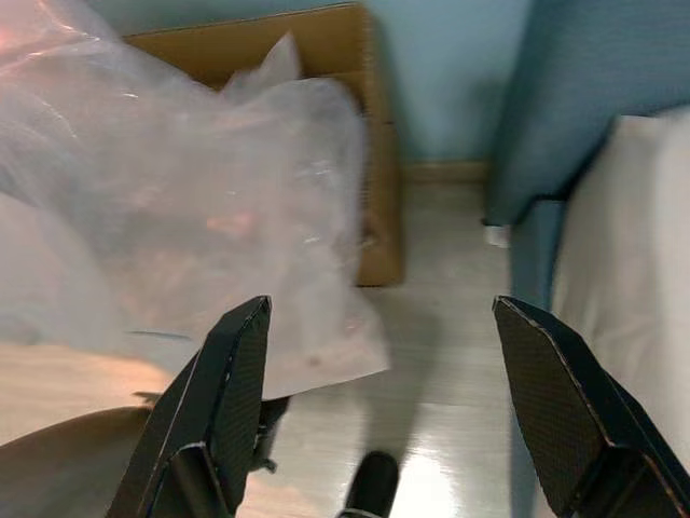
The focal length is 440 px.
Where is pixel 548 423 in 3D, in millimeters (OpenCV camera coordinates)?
(39, 32, 83)

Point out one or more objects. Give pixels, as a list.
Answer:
- box wall (377, 183)

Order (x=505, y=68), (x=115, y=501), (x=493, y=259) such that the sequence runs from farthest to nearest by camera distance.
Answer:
(x=493, y=259)
(x=505, y=68)
(x=115, y=501)

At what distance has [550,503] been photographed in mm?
81

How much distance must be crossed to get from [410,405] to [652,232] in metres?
0.466

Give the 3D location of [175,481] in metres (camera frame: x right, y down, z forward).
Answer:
(-0.026, 0.034, 0.066)

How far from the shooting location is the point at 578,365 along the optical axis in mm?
77

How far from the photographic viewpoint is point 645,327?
0.344 metres

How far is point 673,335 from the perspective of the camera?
32.1cm

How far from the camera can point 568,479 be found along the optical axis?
0.248 ft

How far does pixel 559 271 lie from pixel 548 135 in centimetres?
16.3

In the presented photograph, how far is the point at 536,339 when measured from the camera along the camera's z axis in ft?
0.293

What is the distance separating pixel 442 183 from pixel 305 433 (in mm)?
508

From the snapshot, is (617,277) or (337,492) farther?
(337,492)

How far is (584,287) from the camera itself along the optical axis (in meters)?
0.439

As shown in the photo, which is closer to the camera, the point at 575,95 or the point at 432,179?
the point at 575,95

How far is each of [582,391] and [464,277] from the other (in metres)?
0.701

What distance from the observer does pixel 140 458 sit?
0.221 feet
